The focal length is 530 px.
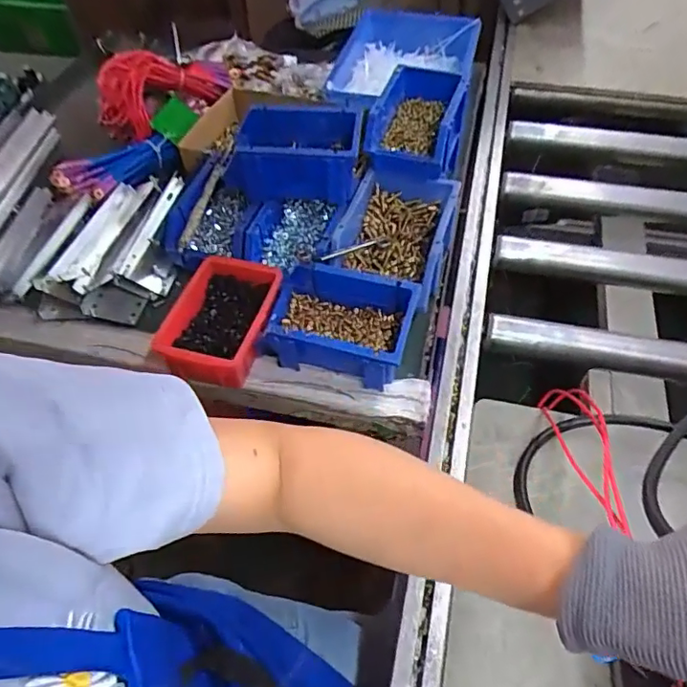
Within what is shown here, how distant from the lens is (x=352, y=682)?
21.10 inches

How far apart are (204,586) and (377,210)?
47.9cm

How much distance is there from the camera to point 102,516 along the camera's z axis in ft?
0.790

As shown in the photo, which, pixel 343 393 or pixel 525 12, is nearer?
pixel 343 393

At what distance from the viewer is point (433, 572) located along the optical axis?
28.7cm

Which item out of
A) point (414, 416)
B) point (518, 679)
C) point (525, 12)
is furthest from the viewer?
point (525, 12)

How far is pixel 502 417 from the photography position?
1.904ft

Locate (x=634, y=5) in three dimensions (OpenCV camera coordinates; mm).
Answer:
(627, -727, 1153)

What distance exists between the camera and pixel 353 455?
12.10 inches

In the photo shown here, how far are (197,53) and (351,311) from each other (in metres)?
0.663

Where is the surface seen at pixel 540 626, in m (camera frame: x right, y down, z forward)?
(0.171, 0.245, 0.458)

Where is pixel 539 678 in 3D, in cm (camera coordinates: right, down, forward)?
(16.4, 28.1, 44.2)

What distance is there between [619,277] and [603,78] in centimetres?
55.6

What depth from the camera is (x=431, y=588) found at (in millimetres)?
487

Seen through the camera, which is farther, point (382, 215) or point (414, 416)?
point (382, 215)

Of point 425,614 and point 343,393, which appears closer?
point 425,614

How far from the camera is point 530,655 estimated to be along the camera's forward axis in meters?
0.450

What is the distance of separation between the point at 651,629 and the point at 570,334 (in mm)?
507

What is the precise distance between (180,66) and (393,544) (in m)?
0.787

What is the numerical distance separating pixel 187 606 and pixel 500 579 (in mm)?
380

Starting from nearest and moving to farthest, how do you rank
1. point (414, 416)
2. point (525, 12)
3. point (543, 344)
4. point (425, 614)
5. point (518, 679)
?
point (518, 679)
point (425, 614)
point (414, 416)
point (543, 344)
point (525, 12)

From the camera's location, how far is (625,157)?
3.083 ft

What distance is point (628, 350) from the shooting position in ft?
2.144
